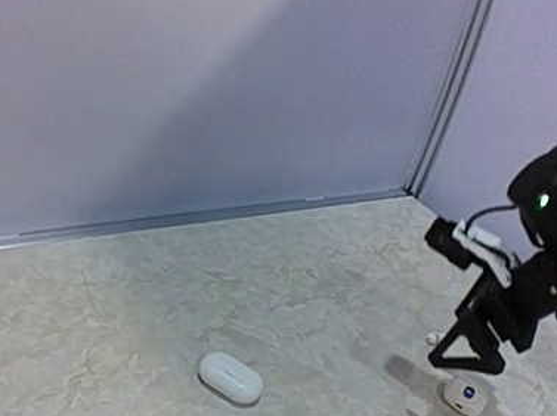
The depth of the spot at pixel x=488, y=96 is 907 mm.
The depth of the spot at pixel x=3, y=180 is 540 mm.
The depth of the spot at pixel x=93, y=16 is 503 mm.
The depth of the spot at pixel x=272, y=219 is 778 mm.
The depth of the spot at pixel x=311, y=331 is 582 mm.
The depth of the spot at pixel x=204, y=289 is 591 mm.
